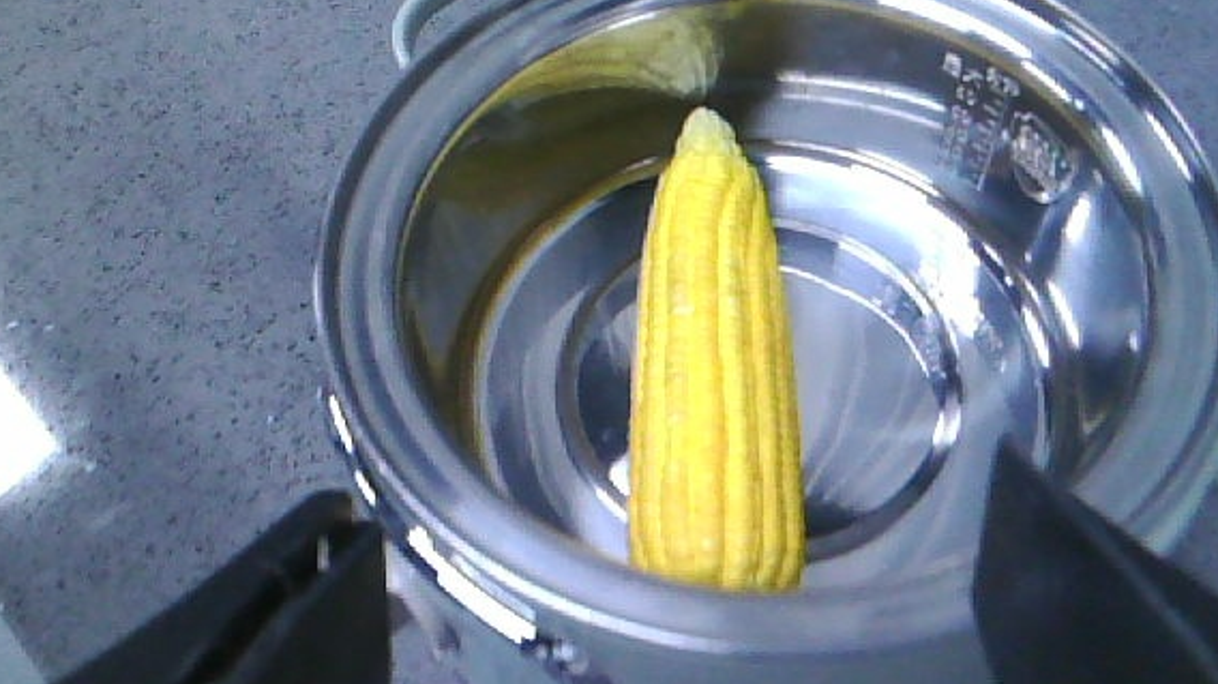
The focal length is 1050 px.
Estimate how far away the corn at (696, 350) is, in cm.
31.0
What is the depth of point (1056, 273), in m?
0.33
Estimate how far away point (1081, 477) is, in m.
0.24
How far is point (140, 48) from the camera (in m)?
0.53
